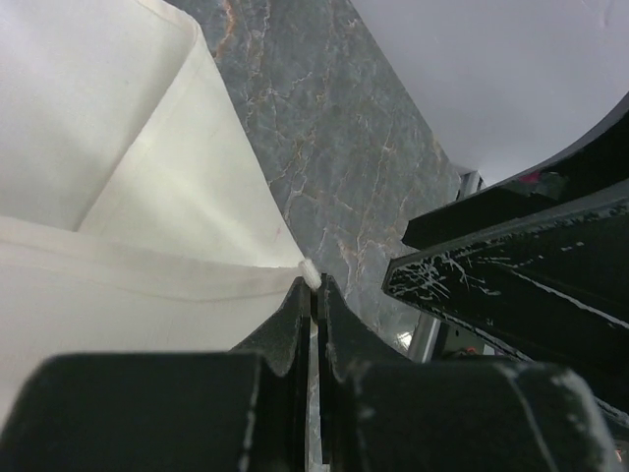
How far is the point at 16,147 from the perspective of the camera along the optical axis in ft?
0.558

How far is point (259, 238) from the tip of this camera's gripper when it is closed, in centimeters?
10.5

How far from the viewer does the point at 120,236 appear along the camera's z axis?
19.3 centimetres

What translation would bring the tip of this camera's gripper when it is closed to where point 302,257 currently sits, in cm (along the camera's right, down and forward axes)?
(-1.0, -0.5, 11.1)

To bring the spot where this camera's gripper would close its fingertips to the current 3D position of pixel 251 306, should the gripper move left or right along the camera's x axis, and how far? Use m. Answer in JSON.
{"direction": "left", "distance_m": 0.042}

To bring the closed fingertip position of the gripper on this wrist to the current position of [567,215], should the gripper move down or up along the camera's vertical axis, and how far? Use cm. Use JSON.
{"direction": "up", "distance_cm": 2.4}

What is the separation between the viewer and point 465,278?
12.0cm

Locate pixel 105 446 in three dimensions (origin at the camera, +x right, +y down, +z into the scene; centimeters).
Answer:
(-1.7, 1.6, 3.0)

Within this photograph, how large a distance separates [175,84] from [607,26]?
15.89 inches

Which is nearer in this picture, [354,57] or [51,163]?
[51,163]

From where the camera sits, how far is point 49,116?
0.183m

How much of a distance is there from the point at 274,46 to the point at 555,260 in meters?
0.275

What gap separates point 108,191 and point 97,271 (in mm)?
41

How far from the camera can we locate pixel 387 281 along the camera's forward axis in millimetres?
131

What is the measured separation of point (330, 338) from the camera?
87 mm

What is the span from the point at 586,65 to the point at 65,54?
459 millimetres

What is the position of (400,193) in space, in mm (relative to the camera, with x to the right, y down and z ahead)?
(81, -44, 389)

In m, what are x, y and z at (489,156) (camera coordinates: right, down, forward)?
(0.226, -0.107, 0.511)

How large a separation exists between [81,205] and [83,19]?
0.104 m

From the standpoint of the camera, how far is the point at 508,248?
0.370 ft

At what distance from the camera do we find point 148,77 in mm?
224

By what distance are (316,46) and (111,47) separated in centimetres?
18.9

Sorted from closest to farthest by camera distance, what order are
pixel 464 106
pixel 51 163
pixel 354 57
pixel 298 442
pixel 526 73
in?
pixel 298 442 < pixel 51 163 < pixel 354 57 < pixel 526 73 < pixel 464 106

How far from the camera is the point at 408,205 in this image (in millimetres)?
394

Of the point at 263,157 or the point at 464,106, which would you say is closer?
the point at 263,157

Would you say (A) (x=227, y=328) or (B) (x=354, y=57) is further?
(B) (x=354, y=57)

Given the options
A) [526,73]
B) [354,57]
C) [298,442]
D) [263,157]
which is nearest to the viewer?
[298,442]
